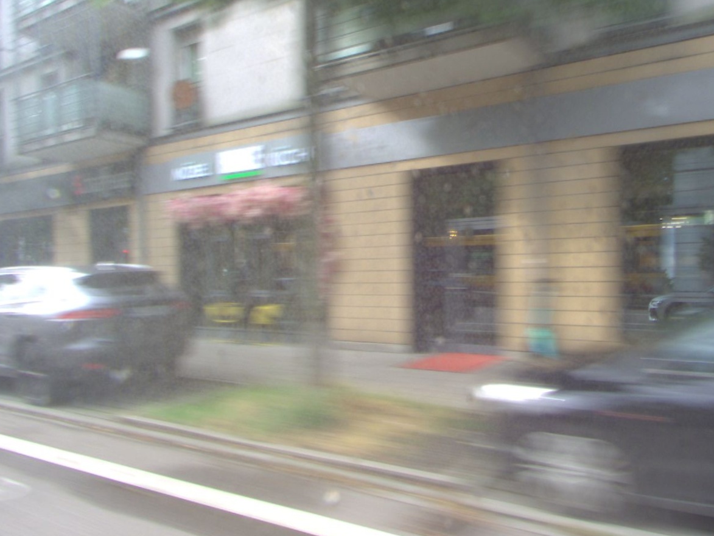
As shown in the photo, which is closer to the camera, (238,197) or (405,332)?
(405,332)

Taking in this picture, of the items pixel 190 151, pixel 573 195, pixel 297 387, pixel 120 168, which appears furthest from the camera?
pixel 120 168

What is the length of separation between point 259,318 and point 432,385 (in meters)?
5.19

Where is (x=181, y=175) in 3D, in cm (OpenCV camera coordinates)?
(-375, -191, 1350)

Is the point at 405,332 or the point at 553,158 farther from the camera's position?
the point at 405,332

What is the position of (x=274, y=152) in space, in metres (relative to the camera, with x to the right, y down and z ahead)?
(-1.56, -2.12, 11.78)

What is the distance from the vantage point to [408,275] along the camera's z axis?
1014cm

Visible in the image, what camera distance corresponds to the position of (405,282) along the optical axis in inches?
397

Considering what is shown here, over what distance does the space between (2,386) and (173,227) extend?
18.1 ft

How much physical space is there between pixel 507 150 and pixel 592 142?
1.27 metres

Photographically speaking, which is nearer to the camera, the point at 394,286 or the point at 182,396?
the point at 182,396

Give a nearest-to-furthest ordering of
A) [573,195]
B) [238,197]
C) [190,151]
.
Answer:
[573,195], [238,197], [190,151]

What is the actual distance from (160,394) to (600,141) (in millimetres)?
6710

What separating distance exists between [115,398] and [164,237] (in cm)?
675

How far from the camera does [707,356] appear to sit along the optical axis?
340 centimetres

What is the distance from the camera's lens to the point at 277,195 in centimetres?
1154

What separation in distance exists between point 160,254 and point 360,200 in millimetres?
5787

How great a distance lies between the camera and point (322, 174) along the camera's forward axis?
608cm

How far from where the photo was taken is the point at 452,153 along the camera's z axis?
31.1ft

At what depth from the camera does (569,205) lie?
8.34 m

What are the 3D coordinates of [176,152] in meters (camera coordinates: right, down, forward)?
(-3.92, -2.44, 13.76)

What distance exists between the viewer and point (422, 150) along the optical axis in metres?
9.79

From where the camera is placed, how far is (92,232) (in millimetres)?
15950
